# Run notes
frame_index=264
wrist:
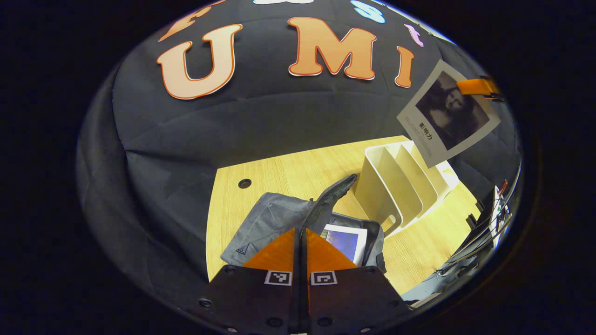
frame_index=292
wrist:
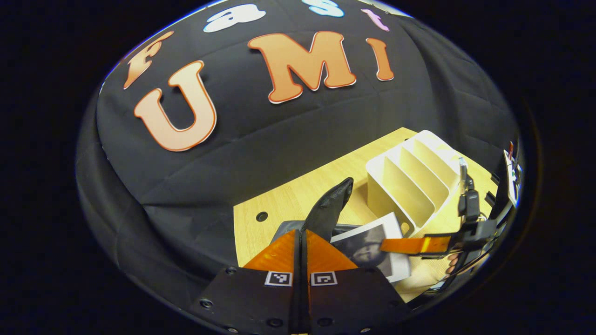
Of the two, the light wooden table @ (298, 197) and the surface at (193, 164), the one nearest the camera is the surface at (193, 164).
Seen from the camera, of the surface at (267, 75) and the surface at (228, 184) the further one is the surface at (228, 184).
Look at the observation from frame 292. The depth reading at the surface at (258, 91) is 39 centimetres.
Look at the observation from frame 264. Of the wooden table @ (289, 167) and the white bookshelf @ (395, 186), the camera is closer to the white bookshelf.
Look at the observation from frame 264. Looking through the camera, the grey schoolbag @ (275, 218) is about 38 centimetres away.
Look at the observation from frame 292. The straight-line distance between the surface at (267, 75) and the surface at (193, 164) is 42 centimetres.
